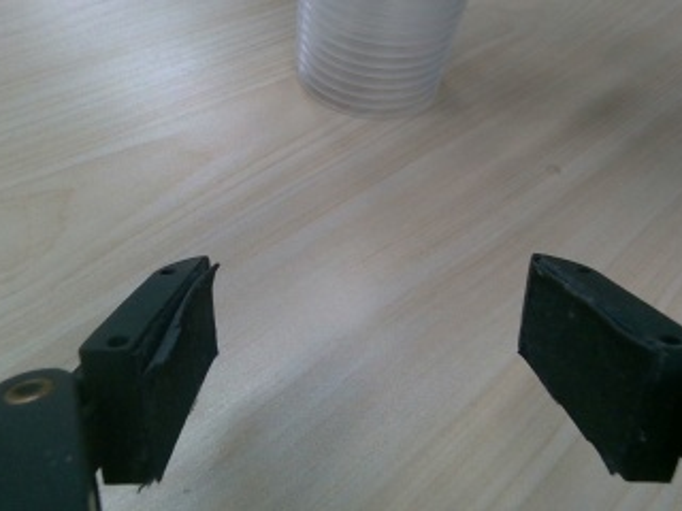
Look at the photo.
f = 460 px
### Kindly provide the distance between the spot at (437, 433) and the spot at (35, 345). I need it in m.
Looks like 0.124 meters.

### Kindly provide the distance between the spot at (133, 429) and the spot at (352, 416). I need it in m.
Looks like 0.081 meters.

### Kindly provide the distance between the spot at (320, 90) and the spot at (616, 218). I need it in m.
Looks like 0.137 meters.

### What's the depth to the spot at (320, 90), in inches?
Maybe 8.2 inches.

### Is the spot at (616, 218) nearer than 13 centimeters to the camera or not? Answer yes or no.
No

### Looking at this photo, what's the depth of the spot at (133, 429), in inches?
2.6 inches.

